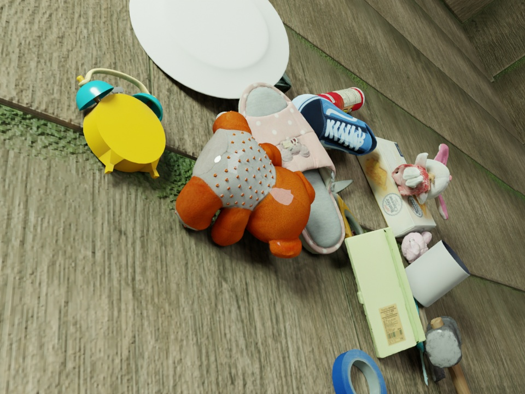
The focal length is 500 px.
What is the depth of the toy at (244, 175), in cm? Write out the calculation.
Endpoints: (195, 162), (308, 218)
Real size ≈ 15.9 cm
Apparent size = sqrt((308 - 195)^2 + (218 - 162)^2) = 126 px
Distance from the camera = focal length * real size / apparent size = 500 * 15.9 / 126 = 63.1 cm
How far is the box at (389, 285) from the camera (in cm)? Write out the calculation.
Endpoints: (365, 232), (402, 351)
Real size ≈ 19.3 cm
Apparent size = sqrt((402 - 365)^2 + (351 - 232)^2) = 125 px
Distance from the camera = focal length * real size / apparent size = 500 * 19.3 / 125 = 77.2 cm
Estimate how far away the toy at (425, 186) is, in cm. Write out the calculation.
Endpoints: (444, 143), (444, 219)
Real size ≈ 15.0 cm
Apparent size = 219 - 143 = 76 px
Distance from the camera = focal length * real size / apparent size = 500 * 15.0 / 76 = 98.7 cm
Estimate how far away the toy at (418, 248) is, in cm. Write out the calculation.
Endpoints: (402, 254), (430, 232)
Real size ≈ 7.0 cm
Apparent size = sqrt((430 - 402)^2 + (254 - 232)^2) = 36 px
Distance from the camera = focal length * real size / apparent size = 500 * 7.0 / 36 = 97.2 cm
